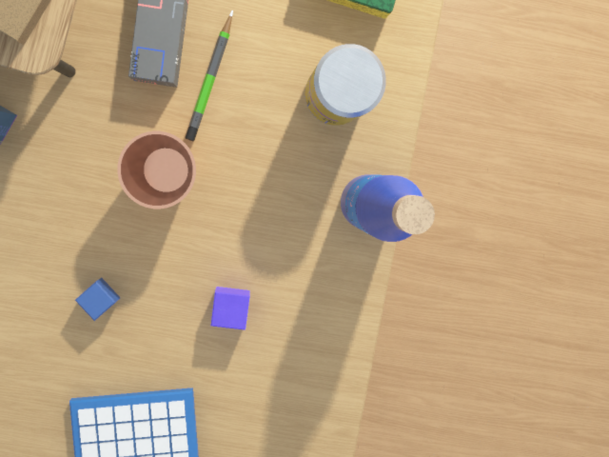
So which is further, the pencil seen at [208, 80] or the spot at pixel [373, 195]? Answer: I'd go with the pencil seen at [208, 80].
Give the depth of the cube seen at [97, 299] relative to the camera. (Unit: millimetres) Answer: I'd say 747 mm.
Looking at this photo, what's the depth of the bottle seen at [386, 207], in millimetres? Answer: It's 598 mm away.
